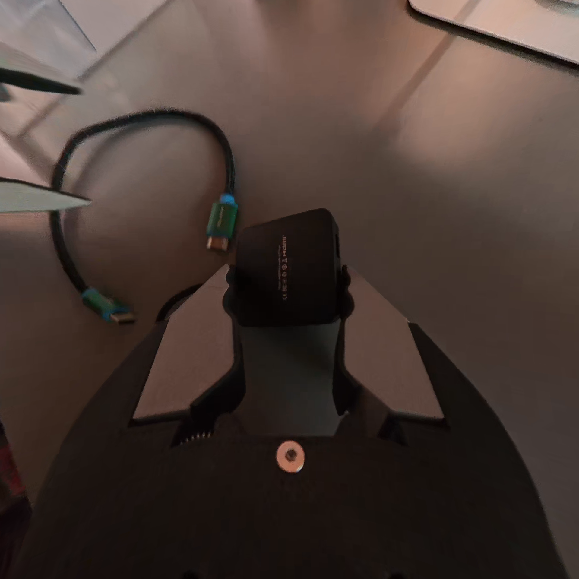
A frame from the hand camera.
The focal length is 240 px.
Input: Which is closer: pixel (405, 328), pixel (32, 311)? Return JSON.
Output: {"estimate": "pixel (405, 328)"}
Input: Estimate depth: pixel (306, 166). (Unit: centimeters) Return JSON.
Output: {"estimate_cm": 18.5}
Input: Compare the depth of pixel (353, 403) and pixel (137, 266). Which is farther? Return JSON.
Output: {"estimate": "pixel (137, 266)"}
Input: Depth estimate for pixel (374, 167), please. (Unit: centimeters) Return JSON.
Output: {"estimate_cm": 17.4}
Input: In this picture, how far from the camera is pixel (464, 102)? (Unit: centimeters) Return JSON.
Output: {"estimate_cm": 17.4}
Input: Any idea how far pixel (32, 311) is from pixel (405, 328)? (Unit: centimeters) Return JSON.
Output: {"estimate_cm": 27.1}
Input: Pixel (374, 167) and pixel (464, 102): distance? (Unit: centimeters) Return JSON.
Output: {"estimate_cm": 8.0}
Input: Measure pixel (137, 266) to pixel (306, 166), straight line. (Unit: centimeters) Return JSON.
Output: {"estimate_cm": 15.1}
